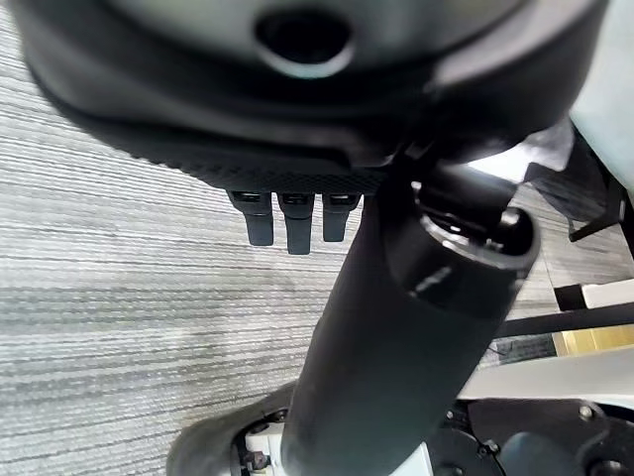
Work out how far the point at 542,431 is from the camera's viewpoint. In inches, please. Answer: 5.3in
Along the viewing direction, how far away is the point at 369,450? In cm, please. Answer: 9.1cm
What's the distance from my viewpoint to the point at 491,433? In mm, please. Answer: 143mm
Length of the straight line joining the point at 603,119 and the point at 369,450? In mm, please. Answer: 756mm
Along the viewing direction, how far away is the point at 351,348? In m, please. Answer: 0.074m
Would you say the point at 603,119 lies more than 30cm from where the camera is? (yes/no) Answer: Yes
